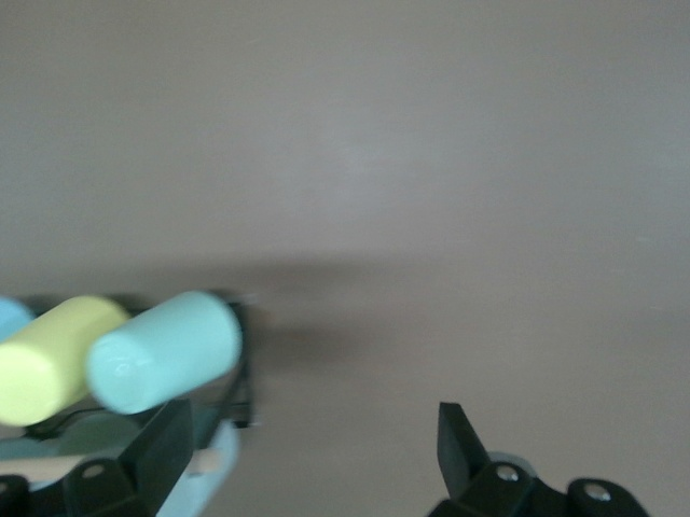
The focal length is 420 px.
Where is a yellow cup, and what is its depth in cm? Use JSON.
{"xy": [49, 358], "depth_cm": 27.0}
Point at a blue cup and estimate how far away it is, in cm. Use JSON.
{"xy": [11, 317], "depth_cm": 33.4}
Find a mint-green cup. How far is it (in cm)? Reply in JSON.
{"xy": [162, 350], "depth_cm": 28.1}
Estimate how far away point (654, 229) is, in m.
0.444
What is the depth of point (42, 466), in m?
0.272
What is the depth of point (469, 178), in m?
0.427
